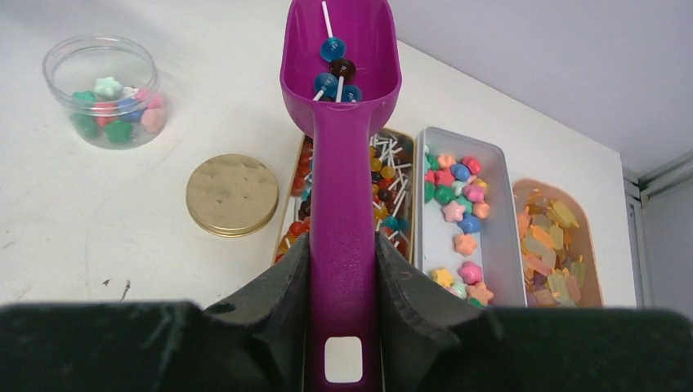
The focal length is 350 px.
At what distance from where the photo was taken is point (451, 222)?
0.39 meters

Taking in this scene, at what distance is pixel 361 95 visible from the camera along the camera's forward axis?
0.622ft

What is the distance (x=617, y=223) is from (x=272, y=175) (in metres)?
0.45

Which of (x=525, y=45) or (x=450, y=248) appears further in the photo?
(x=525, y=45)

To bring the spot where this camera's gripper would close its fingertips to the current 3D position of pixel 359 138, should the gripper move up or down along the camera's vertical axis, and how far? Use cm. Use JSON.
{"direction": "up", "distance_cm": 4.2}

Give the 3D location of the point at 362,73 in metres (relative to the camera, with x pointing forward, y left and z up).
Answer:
(0.197, -0.008, 0.071)

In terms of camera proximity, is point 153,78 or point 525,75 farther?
point 525,75

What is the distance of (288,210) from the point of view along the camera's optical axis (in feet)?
1.13

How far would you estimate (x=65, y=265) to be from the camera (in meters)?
0.27

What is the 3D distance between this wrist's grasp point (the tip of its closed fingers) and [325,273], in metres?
0.04

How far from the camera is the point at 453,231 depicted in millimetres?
384

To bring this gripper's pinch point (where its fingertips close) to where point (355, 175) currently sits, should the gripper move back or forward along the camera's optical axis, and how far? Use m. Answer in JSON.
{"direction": "back", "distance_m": 0.020}

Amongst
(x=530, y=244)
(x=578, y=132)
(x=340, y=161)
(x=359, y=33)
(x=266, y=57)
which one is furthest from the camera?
(x=578, y=132)

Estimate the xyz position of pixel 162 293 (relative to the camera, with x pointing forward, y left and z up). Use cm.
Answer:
(28.2, 14.9, -7.6)

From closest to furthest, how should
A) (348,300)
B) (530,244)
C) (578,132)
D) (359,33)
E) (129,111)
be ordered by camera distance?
1. (348,300)
2. (359,33)
3. (129,111)
4. (530,244)
5. (578,132)

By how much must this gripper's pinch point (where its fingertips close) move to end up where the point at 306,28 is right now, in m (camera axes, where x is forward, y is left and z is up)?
(0.049, 0.022, 0.114)

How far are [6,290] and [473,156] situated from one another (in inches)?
17.12

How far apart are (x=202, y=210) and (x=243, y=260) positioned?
5.8cm

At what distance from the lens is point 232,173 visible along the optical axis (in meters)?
0.34

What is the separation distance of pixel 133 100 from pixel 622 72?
1.884 ft

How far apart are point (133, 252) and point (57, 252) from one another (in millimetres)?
54

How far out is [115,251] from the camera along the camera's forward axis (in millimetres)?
288

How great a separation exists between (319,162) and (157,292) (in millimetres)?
224

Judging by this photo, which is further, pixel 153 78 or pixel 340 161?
pixel 153 78

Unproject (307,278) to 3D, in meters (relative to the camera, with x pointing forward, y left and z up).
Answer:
(0.109, 0.012, -0.025)

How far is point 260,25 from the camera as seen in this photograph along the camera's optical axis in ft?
1.53

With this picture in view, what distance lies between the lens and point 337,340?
10.3 centimetres
